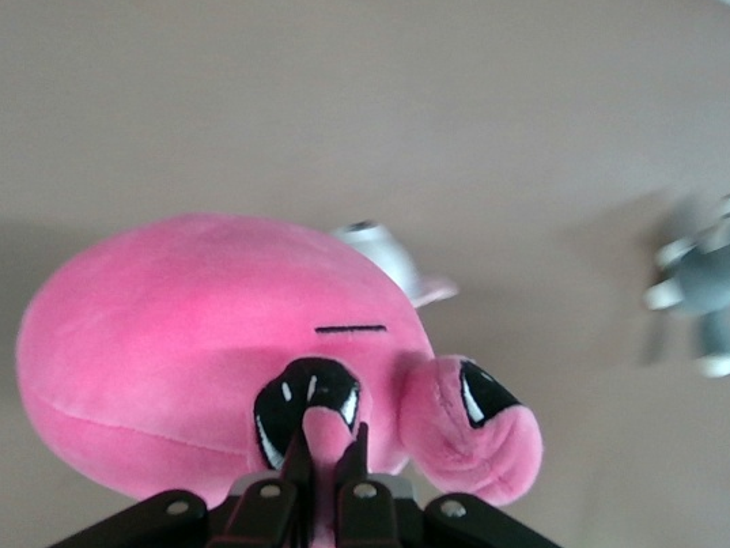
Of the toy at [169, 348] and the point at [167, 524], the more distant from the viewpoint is the toy at [169, 348].
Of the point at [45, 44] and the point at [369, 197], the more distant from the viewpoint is the point at [369, 197].
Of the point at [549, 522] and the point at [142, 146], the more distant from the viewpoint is the point at [549, 522].
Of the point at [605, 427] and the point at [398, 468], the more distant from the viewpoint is the point at [605, 427].
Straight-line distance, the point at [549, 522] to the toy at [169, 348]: 34 in.
